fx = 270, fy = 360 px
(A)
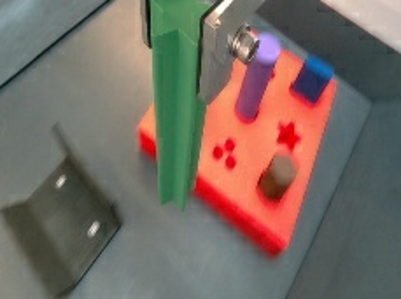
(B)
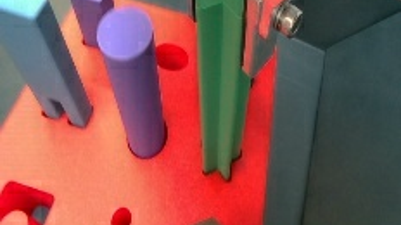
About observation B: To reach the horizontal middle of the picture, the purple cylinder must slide right.
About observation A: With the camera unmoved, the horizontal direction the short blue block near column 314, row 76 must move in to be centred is left.
